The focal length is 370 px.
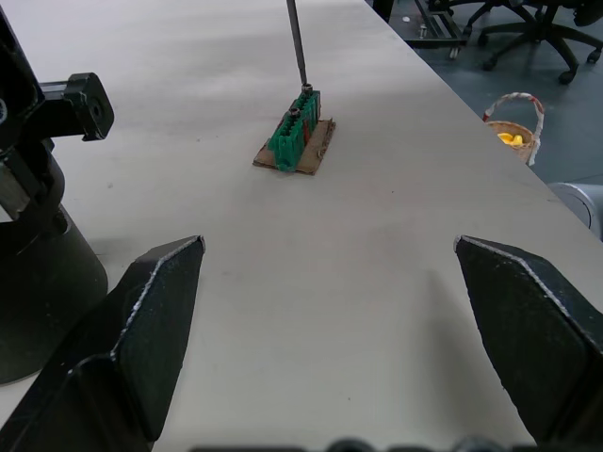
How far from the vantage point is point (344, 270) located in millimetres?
119

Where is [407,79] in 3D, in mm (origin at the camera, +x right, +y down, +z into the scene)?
(60, -83, 210)

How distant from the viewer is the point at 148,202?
147 millimetres

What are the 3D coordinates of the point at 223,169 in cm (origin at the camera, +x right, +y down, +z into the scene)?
(-3.4, -2.4, 16.0)

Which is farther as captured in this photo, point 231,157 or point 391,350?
point 231,157

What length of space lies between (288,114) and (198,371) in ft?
0.35

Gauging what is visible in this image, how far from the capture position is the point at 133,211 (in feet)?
0.47

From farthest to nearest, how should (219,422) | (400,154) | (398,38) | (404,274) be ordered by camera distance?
1. (398,38)
2. (400,154)
3. (404,274)
4. (219,422)

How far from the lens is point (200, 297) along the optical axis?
0.375 feet

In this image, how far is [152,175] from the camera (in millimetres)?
159

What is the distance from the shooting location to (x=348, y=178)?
152 millimetres

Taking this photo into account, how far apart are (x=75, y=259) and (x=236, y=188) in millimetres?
68

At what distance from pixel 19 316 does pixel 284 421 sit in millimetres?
66

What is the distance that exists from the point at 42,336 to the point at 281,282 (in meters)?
0.06

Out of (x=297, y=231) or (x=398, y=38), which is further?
(x=398, y=38)

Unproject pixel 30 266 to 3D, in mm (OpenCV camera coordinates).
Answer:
(-59, 9, 80)

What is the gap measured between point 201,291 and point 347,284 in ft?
0.15

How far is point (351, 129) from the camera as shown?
0.582 feet

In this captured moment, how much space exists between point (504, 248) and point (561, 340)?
0.03 metres

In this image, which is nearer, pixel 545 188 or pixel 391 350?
pixel 391 350

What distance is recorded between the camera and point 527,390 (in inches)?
2.71

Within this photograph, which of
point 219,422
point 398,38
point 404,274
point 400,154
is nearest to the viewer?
point 219,422

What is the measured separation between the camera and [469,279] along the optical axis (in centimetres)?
9.2
